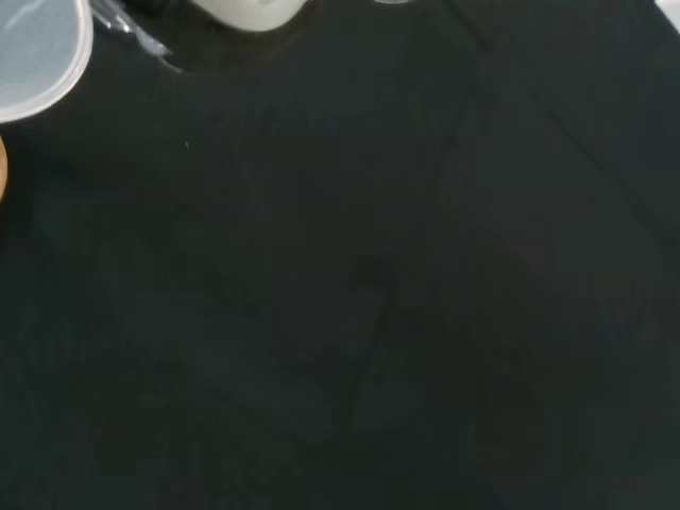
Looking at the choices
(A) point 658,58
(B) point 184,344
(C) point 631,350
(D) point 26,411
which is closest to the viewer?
(D) point 26,411

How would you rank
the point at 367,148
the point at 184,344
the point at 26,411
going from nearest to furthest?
1. the point at 26,411
2. the point at 184,344
3. the point at 367,148

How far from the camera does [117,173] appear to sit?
37.2 centimetres

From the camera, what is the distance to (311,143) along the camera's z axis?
0.463 meters

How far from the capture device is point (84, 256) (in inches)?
13.80

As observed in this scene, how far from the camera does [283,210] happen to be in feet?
1.426

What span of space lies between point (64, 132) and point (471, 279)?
32.0cm

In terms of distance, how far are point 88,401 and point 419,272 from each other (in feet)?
0.837

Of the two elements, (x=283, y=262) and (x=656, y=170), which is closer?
(x=283, y=262)

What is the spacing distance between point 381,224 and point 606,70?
1.392 feet

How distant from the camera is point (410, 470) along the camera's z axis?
0.444 m

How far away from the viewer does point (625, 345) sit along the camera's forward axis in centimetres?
63.3

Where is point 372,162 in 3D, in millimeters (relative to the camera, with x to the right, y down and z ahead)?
(22, -72, 495)

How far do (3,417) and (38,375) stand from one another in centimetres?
2.4

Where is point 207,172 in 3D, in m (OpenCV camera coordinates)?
(-0.085, -0.052, 0.407)

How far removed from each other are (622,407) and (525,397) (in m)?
0.134

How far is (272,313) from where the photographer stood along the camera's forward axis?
1.346ft

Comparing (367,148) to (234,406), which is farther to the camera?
(367,148)

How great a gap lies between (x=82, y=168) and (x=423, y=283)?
0.836ft

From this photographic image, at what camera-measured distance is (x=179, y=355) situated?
368 mm

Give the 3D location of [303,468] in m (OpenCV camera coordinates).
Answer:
(-0.024, 0.129, 0.397)

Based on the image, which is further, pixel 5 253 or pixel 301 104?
pixel 301 104

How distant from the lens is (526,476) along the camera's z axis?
508 mm
